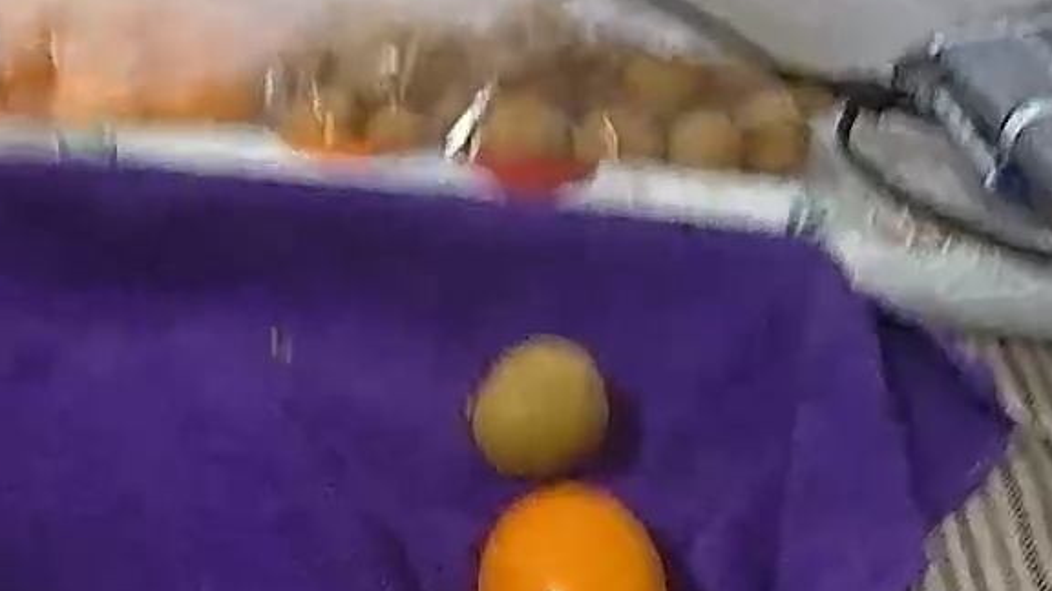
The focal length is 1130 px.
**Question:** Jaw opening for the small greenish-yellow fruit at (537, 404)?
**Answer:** Maybe 2.7 cm.

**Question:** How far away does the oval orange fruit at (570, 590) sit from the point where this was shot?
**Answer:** The depth is 17.2 cm.

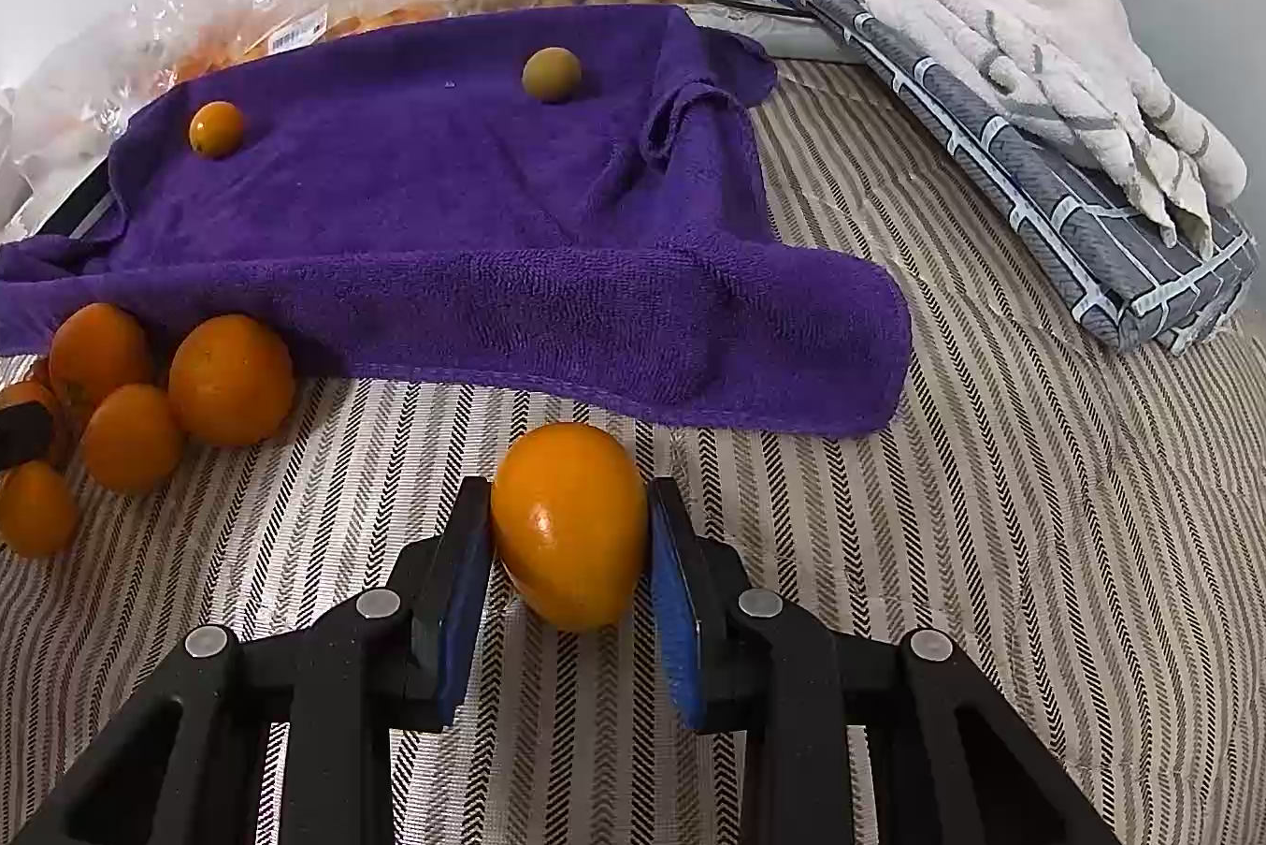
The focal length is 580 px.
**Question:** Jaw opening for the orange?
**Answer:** Maybe 2.8 cm.

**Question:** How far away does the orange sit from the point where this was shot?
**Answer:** The depth is 9.6 cm.

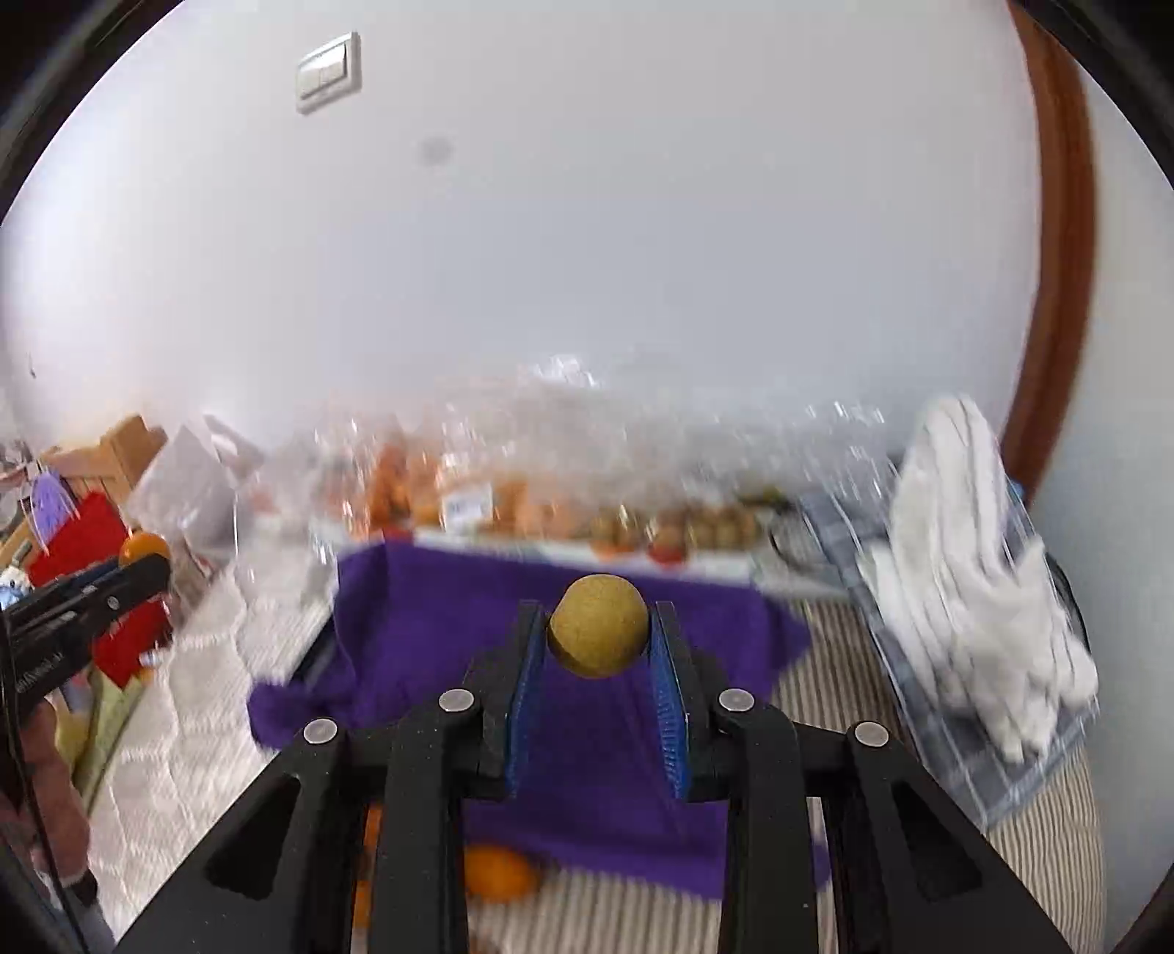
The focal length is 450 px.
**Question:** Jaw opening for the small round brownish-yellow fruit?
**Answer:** Maybe 2.7 cm.

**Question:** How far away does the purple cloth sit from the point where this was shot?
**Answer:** The depth is 33.0 cm.

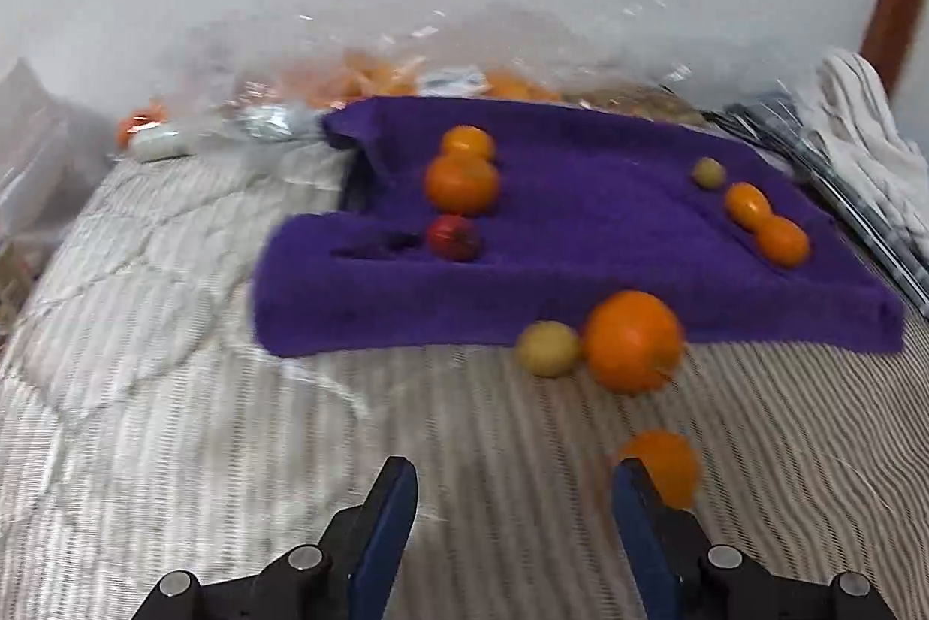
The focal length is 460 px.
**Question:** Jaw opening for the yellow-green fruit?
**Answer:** Maybe 2.6 cm.

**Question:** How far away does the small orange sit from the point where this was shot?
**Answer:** The depth is 14.4 cm.

